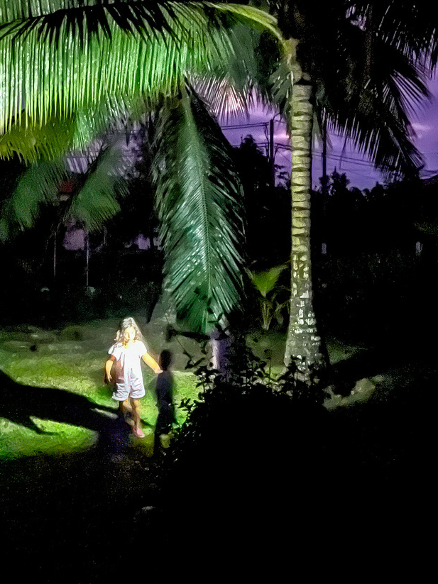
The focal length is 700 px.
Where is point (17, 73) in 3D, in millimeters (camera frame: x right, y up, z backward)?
(-1576, 1705, -5380)

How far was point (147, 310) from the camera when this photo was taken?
14.1 meters

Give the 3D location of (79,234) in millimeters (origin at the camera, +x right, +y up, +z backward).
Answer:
(-5096, 2104, -25654)

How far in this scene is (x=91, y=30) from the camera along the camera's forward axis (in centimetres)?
535

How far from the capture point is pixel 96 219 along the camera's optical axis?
12.5 m

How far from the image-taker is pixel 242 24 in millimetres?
7198

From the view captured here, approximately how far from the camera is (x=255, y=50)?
867 cm

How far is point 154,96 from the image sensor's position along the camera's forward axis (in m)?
7.51

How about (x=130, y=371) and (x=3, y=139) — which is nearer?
(x=130, y=371)

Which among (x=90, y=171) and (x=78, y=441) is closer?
(x=78, y=441)

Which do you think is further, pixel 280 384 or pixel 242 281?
pixel 242 281

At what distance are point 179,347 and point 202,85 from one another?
3954 millimetres

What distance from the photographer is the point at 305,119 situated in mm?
6789

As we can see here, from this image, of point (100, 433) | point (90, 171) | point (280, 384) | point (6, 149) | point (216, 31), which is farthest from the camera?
point (90, 171)

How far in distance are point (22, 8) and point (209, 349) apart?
3.86 meters

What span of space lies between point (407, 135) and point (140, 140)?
23.5ft

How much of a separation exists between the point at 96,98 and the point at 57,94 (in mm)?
348

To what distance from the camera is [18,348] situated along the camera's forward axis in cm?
1101

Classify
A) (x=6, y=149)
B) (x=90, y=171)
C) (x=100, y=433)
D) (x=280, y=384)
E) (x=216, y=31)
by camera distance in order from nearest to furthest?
(x=280, y=384), (x=216, y=31), (x=100, y=433), (x=6, y=149), (x=90, y=171)

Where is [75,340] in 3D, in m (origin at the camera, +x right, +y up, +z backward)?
(-2.40, -0.80, -11.84)

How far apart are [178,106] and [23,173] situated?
15.5 feet

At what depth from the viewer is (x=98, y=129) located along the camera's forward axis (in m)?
9.79

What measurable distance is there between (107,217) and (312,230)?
6.26 metres
